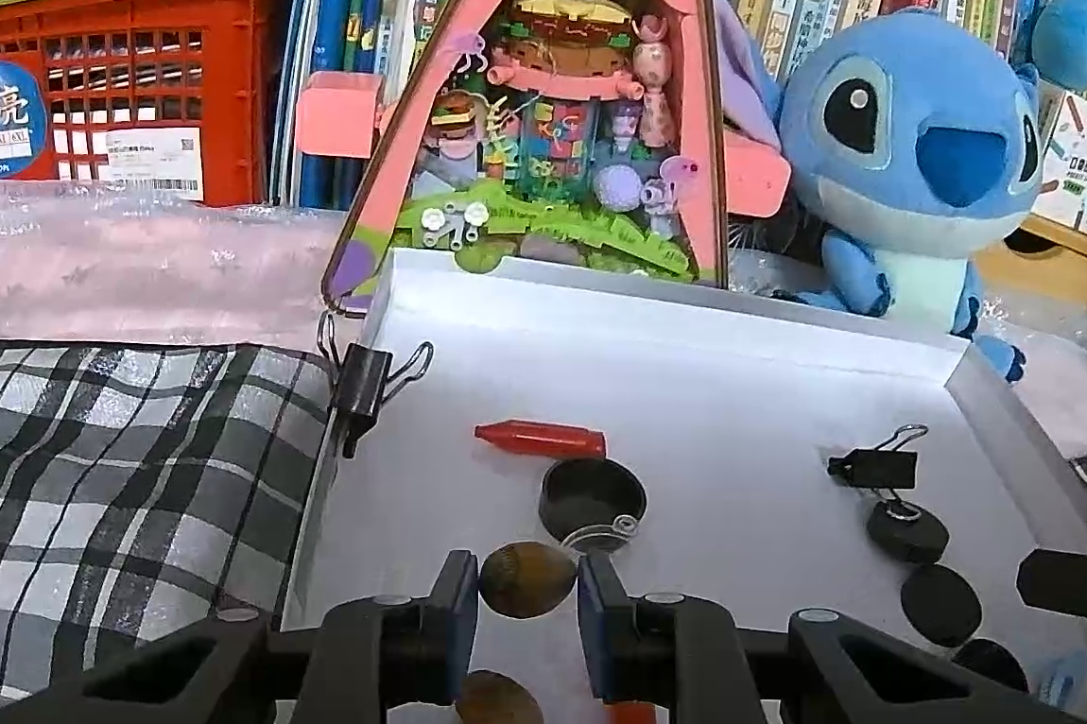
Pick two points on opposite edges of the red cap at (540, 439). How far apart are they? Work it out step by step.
Real size ~ 4.5 cm
Edge pixels: (475, 433), (606, 446)
Size in pixels = sqrt((606 - 475)**2 + (446 - 433)**2) = 132 px
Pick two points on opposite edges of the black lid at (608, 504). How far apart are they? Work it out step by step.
Real size ~ 3.5 cm
Edge pixels: (539, 504), (646, 504)
Size in pixels = 646 - 539 = 107 px
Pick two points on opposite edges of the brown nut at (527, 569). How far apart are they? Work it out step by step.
Real size ~ 1.7 cm
Edge pixels: (527, 541), (527, 618)
Size in pixels = 618 - 541 = 77 px
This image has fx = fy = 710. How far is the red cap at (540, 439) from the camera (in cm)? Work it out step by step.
Depth = focal length * real size / size in pixels = 710 * 4.5 / 132 = 24.2 cm
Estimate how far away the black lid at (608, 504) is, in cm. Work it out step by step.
Depth = focal length * real size / size in pixels = 710 * 3.5 / 107 = 23.2 cm
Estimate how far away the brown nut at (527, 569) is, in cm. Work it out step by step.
Depth = focal length * real size / size in pixels = 710 * 1.7 / 77 = 15.7 cm
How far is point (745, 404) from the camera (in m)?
0.289
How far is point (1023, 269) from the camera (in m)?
0.413
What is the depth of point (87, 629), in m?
0.155
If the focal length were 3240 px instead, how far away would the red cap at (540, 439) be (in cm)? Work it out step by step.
Depth = focal length * real size / size in pixels = 3240 * 4.5 / 132 = 110.5 cm
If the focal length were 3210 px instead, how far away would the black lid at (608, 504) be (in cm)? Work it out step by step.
Depth = focal length * real size / size in pixels = 3210 * 3.5 / 107 = 105.0 cm
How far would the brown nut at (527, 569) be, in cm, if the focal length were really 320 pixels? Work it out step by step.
Depth = focal length * real size / size in pixels = 320 * 1.7 / 77 = 7.1 cm
